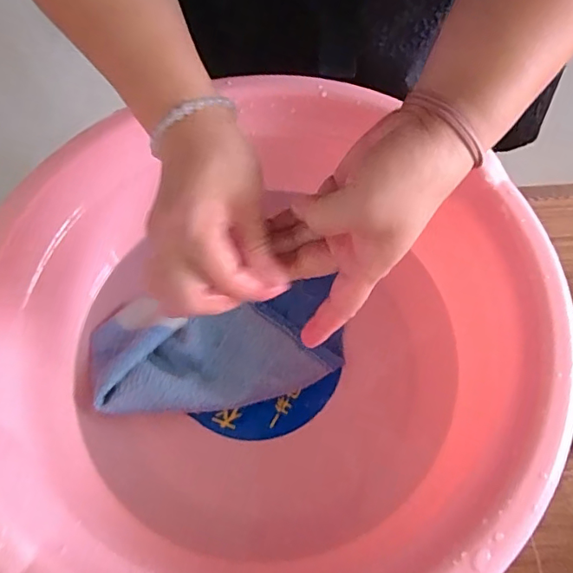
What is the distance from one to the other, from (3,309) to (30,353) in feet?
0.126

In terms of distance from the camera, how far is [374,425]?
431 millimetres

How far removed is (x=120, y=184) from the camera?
1.336 feet

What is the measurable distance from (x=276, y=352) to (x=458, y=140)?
0.235 meters

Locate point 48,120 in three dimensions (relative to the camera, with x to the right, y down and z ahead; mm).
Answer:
(-845, -594, 1720)

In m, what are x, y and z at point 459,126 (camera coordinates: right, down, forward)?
(0.084, -0.078, 0.235)

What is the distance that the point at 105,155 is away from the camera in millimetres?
389

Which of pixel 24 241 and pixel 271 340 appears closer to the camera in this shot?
pixel 24 241

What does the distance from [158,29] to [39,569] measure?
0.292 meters

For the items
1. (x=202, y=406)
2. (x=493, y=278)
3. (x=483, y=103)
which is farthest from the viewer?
(x=202, y=406)

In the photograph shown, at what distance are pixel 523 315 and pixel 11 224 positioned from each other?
35.3 cm

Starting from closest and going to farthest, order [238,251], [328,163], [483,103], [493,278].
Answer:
[483,103] → [238,251] → [493,278] → [328,163]

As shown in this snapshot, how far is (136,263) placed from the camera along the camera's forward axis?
458 mm

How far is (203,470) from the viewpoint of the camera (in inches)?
16.86

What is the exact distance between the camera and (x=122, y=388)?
38.9cm

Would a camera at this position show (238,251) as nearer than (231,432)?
Yes

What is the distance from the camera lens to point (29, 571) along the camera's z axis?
9.96 inches

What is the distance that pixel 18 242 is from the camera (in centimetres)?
35.1

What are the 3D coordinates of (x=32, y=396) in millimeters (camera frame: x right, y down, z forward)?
(-176, 75, 345)

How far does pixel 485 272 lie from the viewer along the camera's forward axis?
14.20 inches

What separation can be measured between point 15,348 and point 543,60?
0.364m

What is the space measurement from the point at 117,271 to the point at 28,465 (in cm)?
18.7

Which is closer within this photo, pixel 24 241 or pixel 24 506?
pixel 24 506
